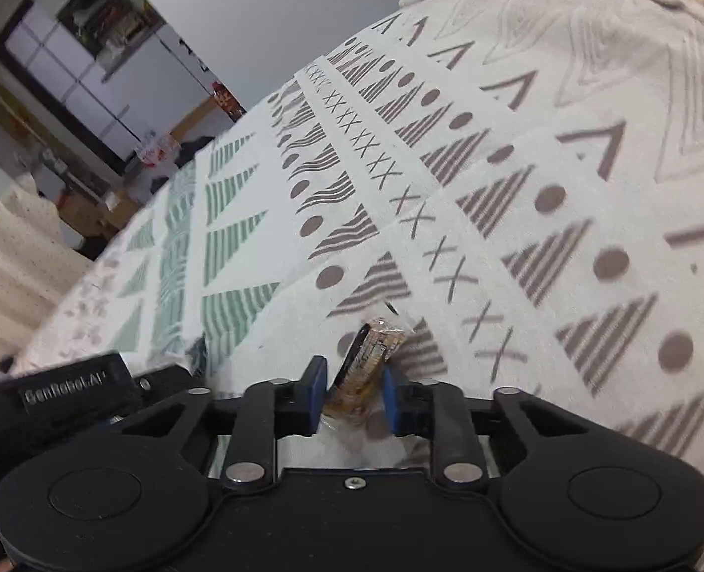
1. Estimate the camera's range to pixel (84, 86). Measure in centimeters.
207.5 cm
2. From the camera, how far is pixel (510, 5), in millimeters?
218 mm
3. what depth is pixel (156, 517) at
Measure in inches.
1.6 in
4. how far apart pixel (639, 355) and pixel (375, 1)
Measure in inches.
56.3 in
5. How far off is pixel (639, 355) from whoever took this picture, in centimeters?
10.3 cm
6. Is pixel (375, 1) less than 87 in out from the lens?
Yes
